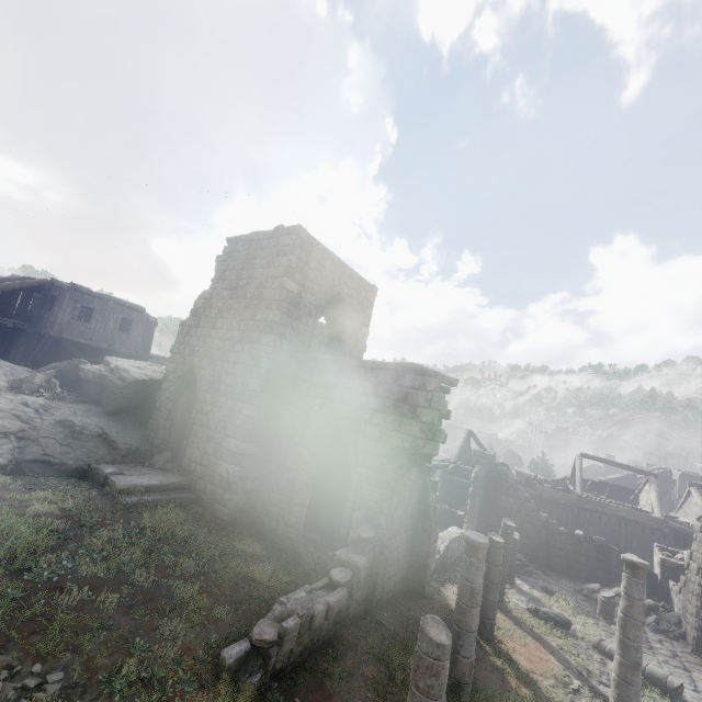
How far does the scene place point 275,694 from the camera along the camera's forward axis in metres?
5.80

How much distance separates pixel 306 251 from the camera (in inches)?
521

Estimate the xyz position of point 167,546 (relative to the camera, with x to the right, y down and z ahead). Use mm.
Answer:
(-4400, 4689, 8406)

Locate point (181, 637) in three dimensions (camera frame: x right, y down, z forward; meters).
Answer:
(-2.98, 5.05, 6.18)

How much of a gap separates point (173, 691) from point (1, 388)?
1334cm

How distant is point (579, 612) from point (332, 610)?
13.7 meters

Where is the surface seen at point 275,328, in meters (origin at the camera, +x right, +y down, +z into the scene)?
(-2.63, -0.79, 12.29)

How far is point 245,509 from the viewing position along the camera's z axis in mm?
11820

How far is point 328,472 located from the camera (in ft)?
47.7

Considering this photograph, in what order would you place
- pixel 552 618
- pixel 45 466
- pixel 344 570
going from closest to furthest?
1. pixel 344 570
2. pixel 45 466
3. pixel 552 618

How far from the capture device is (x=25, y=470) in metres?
10.8

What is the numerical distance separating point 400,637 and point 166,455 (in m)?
10.4

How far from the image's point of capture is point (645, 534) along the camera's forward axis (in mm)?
23234

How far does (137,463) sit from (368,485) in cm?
920

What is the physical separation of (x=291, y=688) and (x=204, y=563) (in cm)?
350

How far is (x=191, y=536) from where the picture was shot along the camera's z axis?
9.55 meters

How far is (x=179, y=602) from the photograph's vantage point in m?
6.89

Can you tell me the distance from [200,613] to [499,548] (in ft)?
28.7

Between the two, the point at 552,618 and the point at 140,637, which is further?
the point at 552,618

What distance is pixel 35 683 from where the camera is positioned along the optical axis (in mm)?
4832

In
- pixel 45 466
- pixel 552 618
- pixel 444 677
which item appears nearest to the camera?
pixel 444 677

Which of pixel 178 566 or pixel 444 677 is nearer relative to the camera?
pixel 444 677

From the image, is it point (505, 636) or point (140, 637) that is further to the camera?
point (505, 636)
